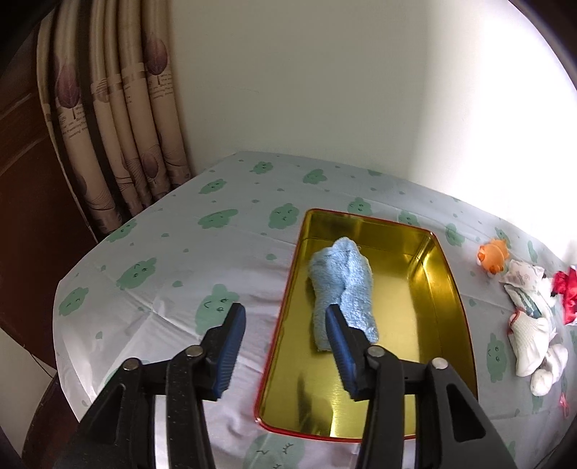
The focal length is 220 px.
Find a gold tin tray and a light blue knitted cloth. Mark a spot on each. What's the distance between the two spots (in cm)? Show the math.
Gold tin tray: at (417, 308), depth ≈ 21.7 cm
Light blue knitted cloth: at (341, 276), depth ≈ 21.1 cm
Offset in the image plane ≈ 10.7 cm
Depth offset = 21.7 - 21.1 = 0.6 cm
Total distance = √(offset in the image plane² + depth offset²) = √(10.7² + 0.6²) = 10.7 cm
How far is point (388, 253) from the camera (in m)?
0.279
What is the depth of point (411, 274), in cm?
25.4
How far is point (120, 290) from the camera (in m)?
0.222
